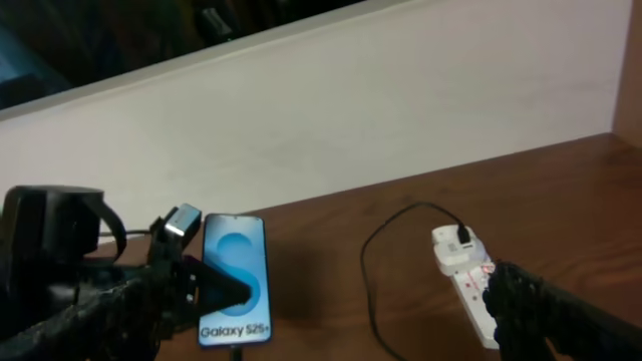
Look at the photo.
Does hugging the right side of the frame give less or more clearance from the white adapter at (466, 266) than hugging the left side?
Less.
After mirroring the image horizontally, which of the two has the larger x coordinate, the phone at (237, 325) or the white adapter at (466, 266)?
The phone.
